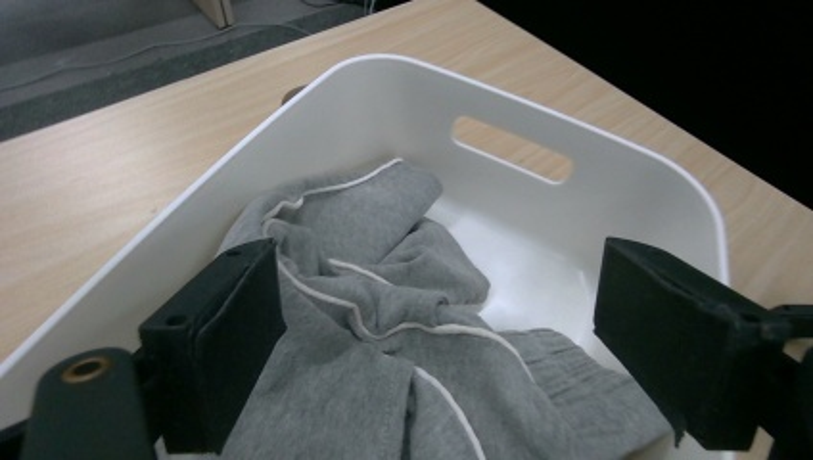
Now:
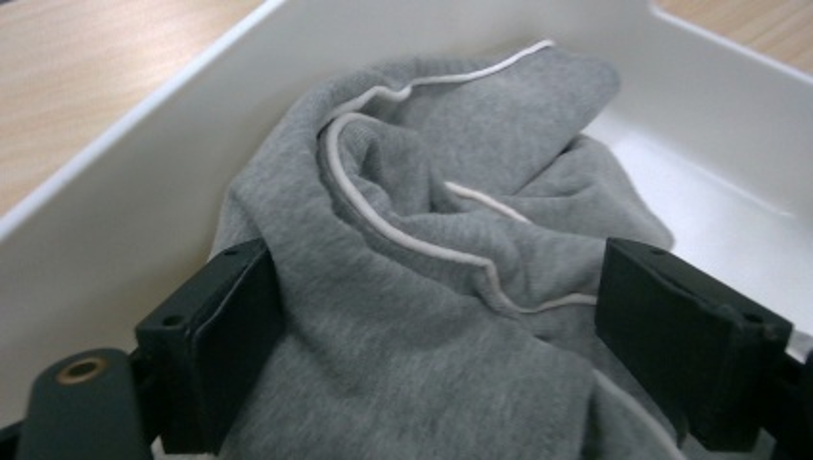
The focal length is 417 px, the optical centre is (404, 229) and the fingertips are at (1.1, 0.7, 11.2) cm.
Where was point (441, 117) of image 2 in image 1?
[328, 215]
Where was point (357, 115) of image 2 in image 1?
[274, 220]
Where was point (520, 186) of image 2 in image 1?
[381, 258]
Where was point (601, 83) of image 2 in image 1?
[428, 187]
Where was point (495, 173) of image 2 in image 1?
[364, 250]
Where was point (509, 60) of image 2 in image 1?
[373, 172]
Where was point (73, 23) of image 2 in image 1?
[49, 160]
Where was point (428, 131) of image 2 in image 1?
[320, 225]
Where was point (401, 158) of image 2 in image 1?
[300, 246]
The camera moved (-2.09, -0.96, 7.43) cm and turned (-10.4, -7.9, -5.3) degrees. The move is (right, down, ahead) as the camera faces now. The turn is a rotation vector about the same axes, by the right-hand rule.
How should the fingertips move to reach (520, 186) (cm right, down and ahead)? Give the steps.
In image 1: (381, 258)
Lens distortion: small
Corrected for the turn = (381, 258) rotated by (10.4, 7.9, 5.3) degrees = (440, 182)
Shift in x = 440 - 520 = -80 px
Pixels from centre = 440 - 404 = 36 px
Depth = (focal length * move right - pixels from centre * move ahead) / shift = (417 * (-2.09) - 36 * 7.43) / (-80) = (-871.53 - 267.48) / (-80) = -1139.01 / (-80) = 14.2 cm
Right of the camera = (x - centre x) * depth / focal length = (520 - 404) * 14.2 / 417 = 4.0 cm
Down from the camera = (y - centre y) * depth / focal length = (186 - 229) * 14.2 / 417 = -1.5 cm
From the fingertips = (right, down, depth) - fingertips = (4.0, -1.5, 14.2) - (1.1, 0.7, 11.2) = (2.9, -2.2, 3.0) cm
Is that point where the fingertips would close? no
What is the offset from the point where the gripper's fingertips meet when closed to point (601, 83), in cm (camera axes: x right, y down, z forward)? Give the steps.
In image 1: (428, 187)
Lens distortion: small
Corrected for the turn = (428, 187) rotated by (10.4, 7.9, 5.3) degrees = (496, 112)
Shift in x = 496 - 601 = -105 px
Pixels from centre = 496 - 404 = 92 px
Depth = (focal length * move right - pixels from centre * move ahead) / shift = (417 * (-2.09) - 92 * 7.43) / (-105) = (-871.53 - 683.56) / (-105) = -1555.09 / (-105) = 14.8 cm
Right of the camera = (x - centre x) * depth / focal length = (601 - 404) * 14.8 / 417 = 7.0 cm
Down from the camera = (y - centre y) * depth / focal length = (83 - 229) * 14.8 / 417 = -5.2 cm
From the fingertips = (right, down, depth) - fingertips = (7.0, -5.2, 14.8) - (1.1, 0.7, 11.2) = (5.9, -5.9, 3.6) cm
Is that point where the fingertips would close? no
